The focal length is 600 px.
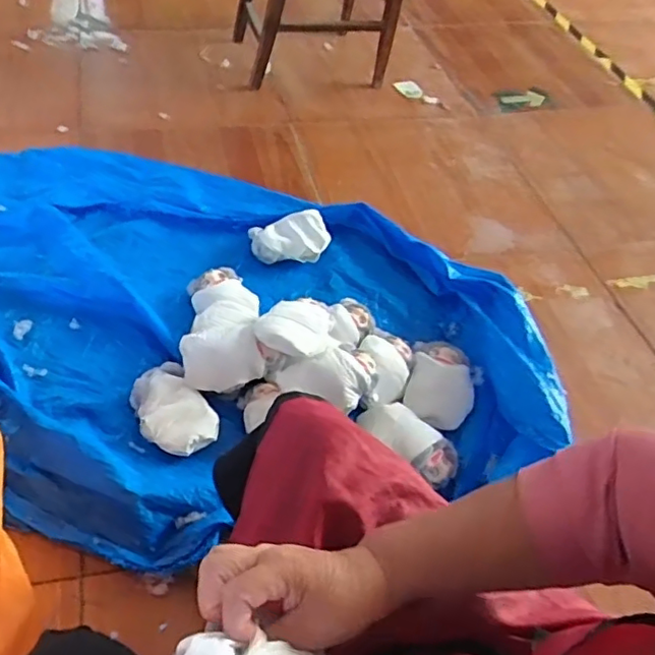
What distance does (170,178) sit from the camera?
1437 mm

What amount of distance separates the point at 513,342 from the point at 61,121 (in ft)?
4.18

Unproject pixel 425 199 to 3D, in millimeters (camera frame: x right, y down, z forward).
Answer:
(246, -331, 1595)

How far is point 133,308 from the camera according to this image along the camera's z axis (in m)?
1.16

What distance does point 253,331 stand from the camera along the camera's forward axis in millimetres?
1059

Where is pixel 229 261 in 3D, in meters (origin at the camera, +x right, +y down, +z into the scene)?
(-0.225, -0.149, 1.340)

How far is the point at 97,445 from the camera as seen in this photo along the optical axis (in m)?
0.93

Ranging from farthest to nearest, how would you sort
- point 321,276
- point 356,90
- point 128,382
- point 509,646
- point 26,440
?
1. point 356,90
2. point 321,276
3. point 128,382
4. point 26,440
5. point 509,646

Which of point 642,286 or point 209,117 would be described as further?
point 209,117

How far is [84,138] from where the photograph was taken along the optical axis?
62.60 inches

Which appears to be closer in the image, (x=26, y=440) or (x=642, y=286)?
(x=26, y=440)

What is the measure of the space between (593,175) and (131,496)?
149.4 cm

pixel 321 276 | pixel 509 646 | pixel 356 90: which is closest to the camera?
pixel 509 646

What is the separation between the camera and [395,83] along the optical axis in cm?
189.2

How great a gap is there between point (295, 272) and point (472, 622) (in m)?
0.92

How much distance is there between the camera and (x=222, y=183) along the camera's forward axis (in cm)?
145.1

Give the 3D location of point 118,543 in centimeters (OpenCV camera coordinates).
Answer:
(-32.9, 33.9, 91.2)

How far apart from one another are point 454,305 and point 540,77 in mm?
1146

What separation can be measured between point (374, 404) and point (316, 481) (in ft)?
1.94

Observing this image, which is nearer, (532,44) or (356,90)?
(356,90)

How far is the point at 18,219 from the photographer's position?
1249 millimetres

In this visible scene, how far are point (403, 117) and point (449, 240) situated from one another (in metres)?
0.45

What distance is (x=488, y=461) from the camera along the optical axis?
42.68 inches
